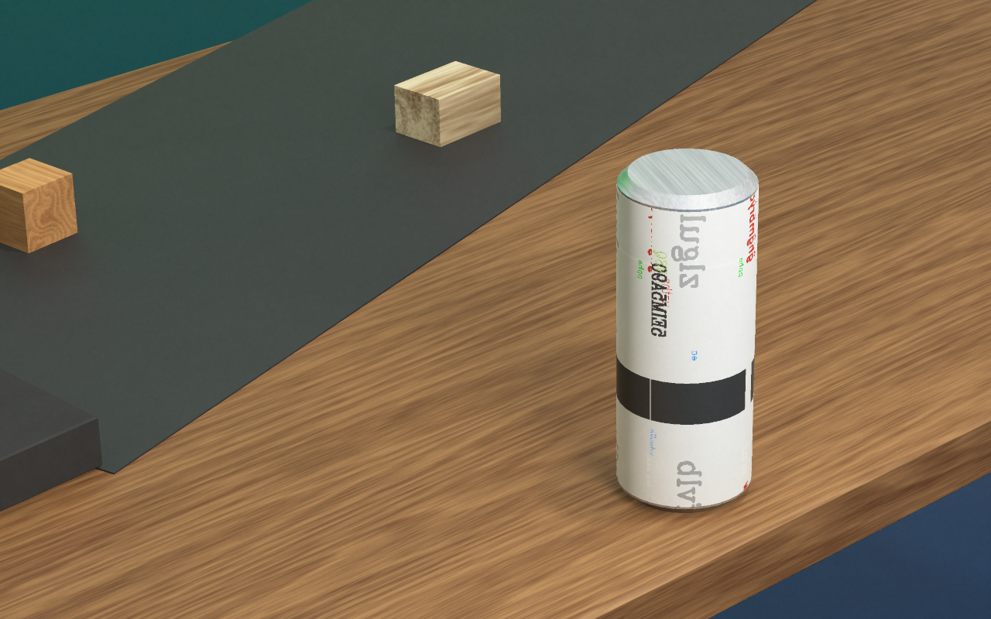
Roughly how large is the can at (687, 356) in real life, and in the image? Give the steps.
Actual span ≈ 14.0 cm
Endpoints: (687, 148), (687, 512)
Span in the image = 512 − 148 = 364 px
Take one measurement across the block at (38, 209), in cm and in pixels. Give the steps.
Actual span ≈ 4.3 cm
Endpoints: (38, 162), (38, 248)
Span in the image = 248 − 162 = 86 px
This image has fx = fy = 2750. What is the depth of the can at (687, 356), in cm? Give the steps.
Distance = focal length × actual span ÷ span in the image = 2750 × 14.0 ÷ 364 = 105.8 cm
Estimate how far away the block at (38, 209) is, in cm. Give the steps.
Distance = focal length × actual span ÷ span in the image = 2750 × 4.3 ÷ 86 = 137.5 cm
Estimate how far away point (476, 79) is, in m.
1.417
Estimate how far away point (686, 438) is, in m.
1.046
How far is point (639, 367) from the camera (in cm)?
104.1
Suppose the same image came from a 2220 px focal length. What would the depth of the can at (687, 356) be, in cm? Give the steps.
Distance = focal length × actual span ÷ span in the image = 2220 × 14.0 ÷ 364 = 85.4 cm
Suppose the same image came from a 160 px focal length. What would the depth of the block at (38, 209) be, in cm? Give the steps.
Distance = focal length × actual span ÷ span in the image = 160 × 4.3 ÷ 86 = 8.0 cm
